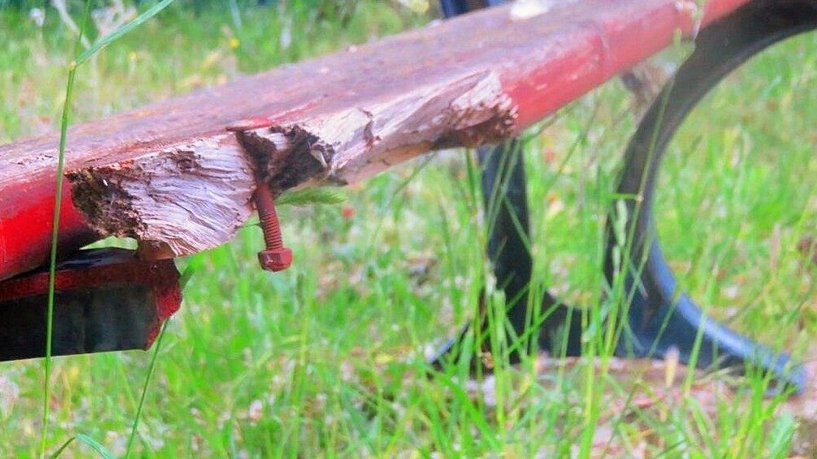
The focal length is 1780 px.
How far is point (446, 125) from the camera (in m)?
1.065
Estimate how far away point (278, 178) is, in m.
0.962
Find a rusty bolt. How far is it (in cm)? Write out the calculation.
Position in the image: (270, 231)
Opposite edges: (260, 181), (278, 271)
Size in the image = √((278 − 260)² + (271 − 181)²) = 92 px
Real size ≈ 4.9 cm
Depth = focal length × real size / size in the image = 1780 × 4.9 / 92 = 94.8 cm
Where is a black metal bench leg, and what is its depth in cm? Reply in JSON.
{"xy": [506, 157], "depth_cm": 158.0}
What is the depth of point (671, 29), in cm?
144.5
